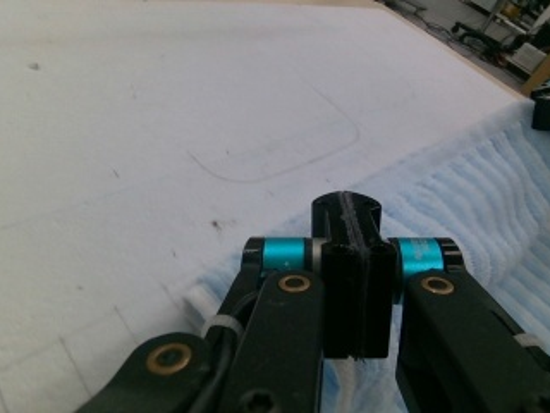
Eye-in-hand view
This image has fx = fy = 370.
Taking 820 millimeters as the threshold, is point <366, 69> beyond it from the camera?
no

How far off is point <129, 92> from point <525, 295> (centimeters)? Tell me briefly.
As the crow flies, point <525, 295> to point <129, 92> is 28.2 centimeters.

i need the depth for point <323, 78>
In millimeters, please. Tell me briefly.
Point <323, 78> lies at roughly 346 millimeters from the camera.

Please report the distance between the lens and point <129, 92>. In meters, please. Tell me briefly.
Looking through the camera, point <129, 92> is about 0.247 meters away.

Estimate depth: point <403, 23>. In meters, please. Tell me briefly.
The range from the camera to point <403, 23> is 0.559 meters.

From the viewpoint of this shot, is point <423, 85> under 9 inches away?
no

